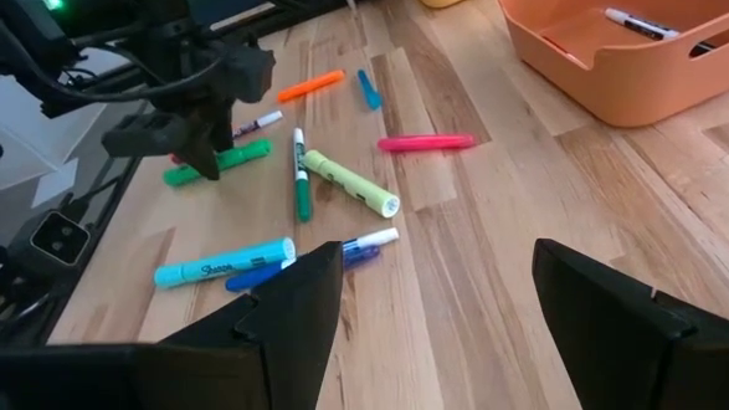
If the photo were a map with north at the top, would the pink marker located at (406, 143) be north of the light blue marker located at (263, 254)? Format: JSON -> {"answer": "yes"}
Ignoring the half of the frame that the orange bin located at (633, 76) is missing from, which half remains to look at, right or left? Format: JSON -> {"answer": "right"}
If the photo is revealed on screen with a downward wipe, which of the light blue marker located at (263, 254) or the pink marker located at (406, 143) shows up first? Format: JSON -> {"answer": "the pink marker"}
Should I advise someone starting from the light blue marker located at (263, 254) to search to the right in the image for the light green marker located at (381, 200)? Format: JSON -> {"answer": "yes"}
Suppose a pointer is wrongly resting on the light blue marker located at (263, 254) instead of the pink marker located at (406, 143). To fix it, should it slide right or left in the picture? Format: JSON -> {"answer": "right"}
